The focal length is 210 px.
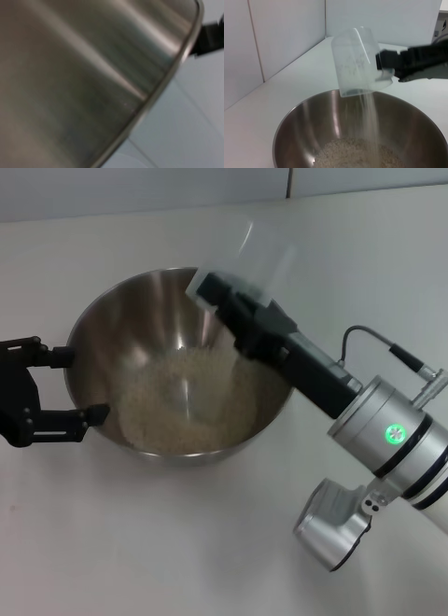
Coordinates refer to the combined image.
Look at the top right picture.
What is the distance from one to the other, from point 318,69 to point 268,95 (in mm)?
173

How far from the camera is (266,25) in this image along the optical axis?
0.520m

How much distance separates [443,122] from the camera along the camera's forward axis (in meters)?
0.428

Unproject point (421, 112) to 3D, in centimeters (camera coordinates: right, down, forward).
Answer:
(13.2, 4.2, 32.4)

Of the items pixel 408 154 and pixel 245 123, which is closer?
pixel 408 154

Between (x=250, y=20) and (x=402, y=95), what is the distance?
1.260ft

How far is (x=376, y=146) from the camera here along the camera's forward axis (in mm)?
369

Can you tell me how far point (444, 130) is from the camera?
40.9cm

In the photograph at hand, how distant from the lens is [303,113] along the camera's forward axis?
32.8 cm

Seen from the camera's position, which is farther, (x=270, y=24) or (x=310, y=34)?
(x=310, y=34)

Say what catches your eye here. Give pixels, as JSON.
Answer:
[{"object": "cup", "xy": [357, 59]}]

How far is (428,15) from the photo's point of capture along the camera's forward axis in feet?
2.285

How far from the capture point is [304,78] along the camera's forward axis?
1.906 feet

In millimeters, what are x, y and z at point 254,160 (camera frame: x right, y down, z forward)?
(-130, 125, 354)

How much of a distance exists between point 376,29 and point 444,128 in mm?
466

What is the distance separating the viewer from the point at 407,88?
531mm

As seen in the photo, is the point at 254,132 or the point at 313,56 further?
the point at 313,56

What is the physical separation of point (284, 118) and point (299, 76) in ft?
1.001
